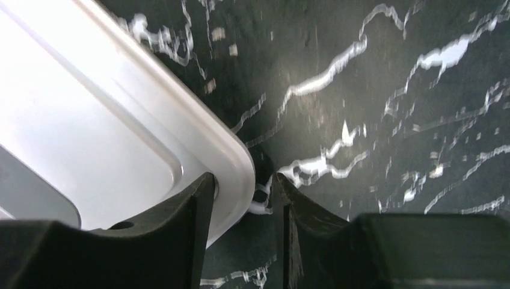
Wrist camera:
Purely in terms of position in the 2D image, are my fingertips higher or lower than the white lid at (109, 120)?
Lower
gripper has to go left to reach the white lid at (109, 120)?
Yes
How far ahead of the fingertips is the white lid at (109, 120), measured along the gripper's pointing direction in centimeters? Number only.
2.5
